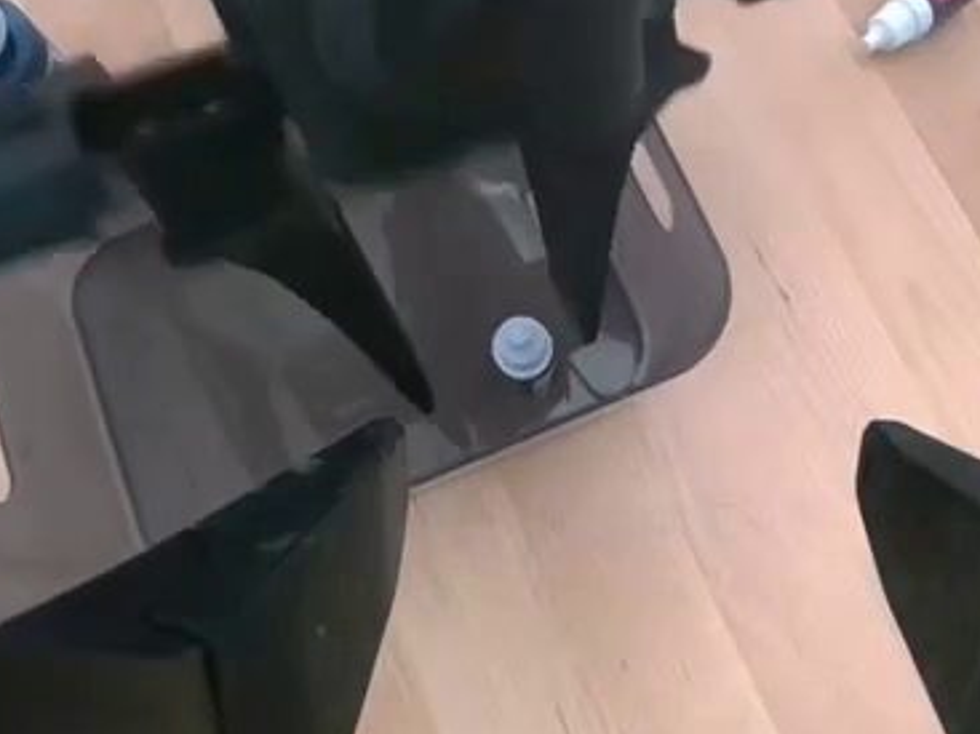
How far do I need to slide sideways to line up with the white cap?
2.4 centimetres to the left
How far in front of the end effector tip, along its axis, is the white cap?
around 13.9 centimetres
